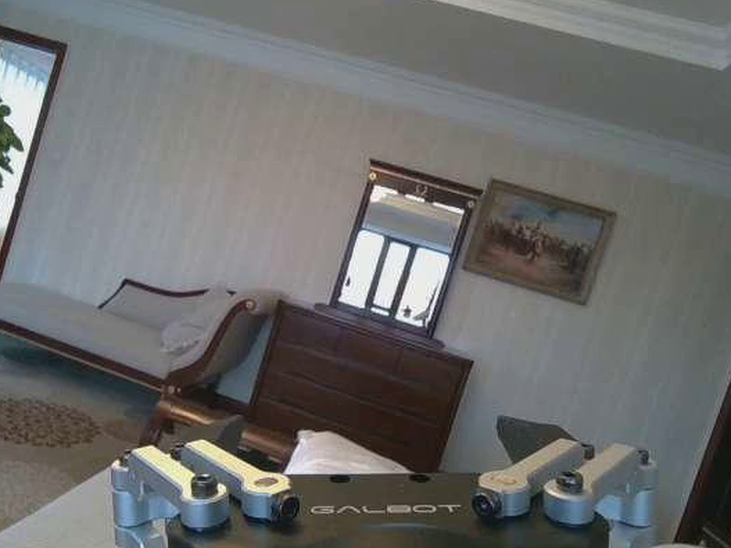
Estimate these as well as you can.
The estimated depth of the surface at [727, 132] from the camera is 309.1 cm.
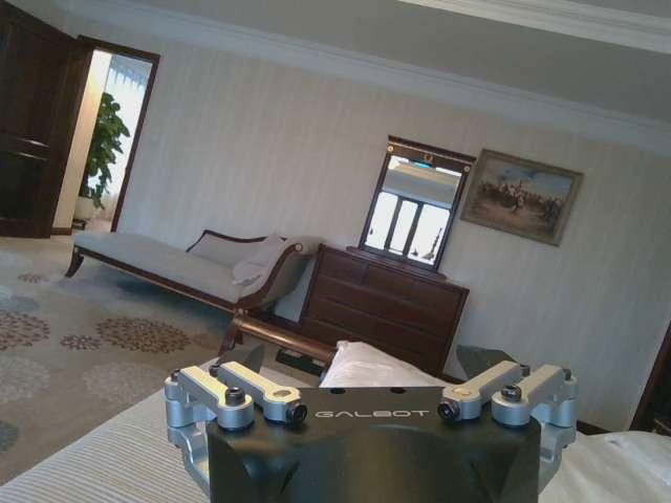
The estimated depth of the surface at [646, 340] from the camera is 317.0 cm.
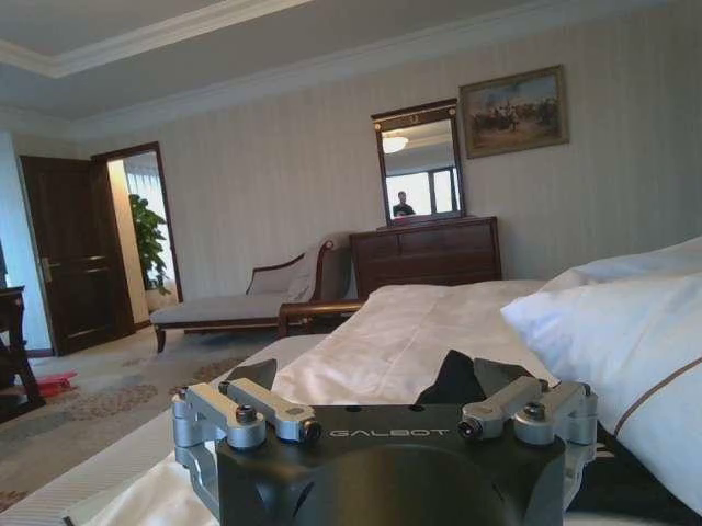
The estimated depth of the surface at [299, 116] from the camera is 400.2 cm.
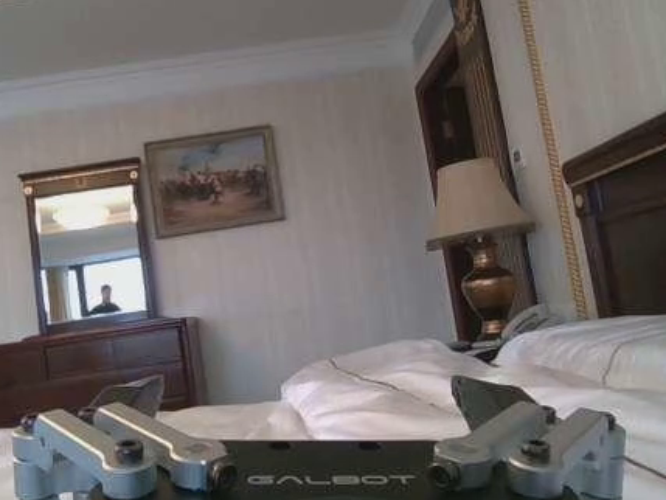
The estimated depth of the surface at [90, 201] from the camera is 355.8 cm.
